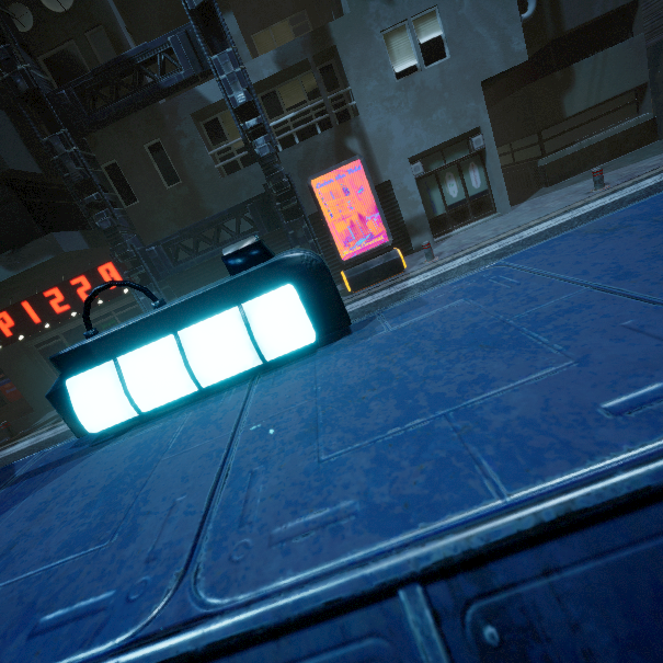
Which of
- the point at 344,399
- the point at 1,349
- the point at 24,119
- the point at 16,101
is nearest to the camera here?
the point at 344,399

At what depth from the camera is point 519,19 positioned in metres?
9.95

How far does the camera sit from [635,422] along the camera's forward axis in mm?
590

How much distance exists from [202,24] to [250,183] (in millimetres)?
3819

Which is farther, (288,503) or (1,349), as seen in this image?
(1,349)

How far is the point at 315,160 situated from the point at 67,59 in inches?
292

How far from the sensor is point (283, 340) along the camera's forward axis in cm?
141

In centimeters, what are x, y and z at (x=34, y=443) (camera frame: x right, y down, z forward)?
(-817, 307, 968)

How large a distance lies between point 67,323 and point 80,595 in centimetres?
1424

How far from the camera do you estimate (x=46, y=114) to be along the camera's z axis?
859 centimetres

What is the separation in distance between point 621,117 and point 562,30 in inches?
155

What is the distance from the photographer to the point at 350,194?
11.2 metres

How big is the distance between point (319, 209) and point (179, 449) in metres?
9.26

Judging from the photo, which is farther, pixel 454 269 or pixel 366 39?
pixel 366 39

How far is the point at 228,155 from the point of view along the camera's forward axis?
1152cm

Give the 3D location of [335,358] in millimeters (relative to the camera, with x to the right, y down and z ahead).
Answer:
(16, 103, 1335)

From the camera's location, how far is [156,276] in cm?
984

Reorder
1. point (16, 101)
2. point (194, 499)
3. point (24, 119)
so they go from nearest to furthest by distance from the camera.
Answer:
point (194, 499)
point (16, 101)
point (24, 119)

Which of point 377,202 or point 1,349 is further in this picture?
point 1,349

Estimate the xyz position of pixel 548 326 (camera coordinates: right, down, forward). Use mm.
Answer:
(589, -16, 954)

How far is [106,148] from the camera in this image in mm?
10392

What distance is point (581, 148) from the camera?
12.5 m

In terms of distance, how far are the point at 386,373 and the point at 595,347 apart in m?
0.52
